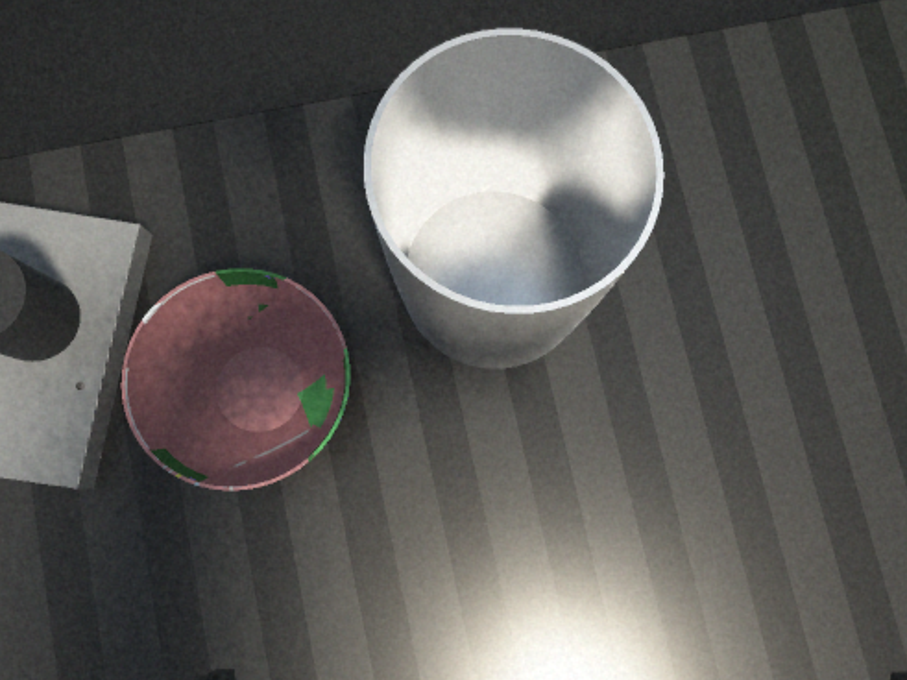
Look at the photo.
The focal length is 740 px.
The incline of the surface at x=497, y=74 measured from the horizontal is 90°.
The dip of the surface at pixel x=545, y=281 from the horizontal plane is 0°.
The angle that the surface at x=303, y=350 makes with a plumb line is 48°.
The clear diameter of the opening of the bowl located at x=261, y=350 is 98 mm.
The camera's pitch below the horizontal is 78°.
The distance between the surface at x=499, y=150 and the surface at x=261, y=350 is 155 mm.
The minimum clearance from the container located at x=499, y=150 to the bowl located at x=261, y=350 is 32 mm.
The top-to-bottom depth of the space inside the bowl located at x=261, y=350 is 40 mm.
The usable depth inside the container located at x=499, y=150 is 132 mm.
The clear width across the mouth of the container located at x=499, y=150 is 100 mm.
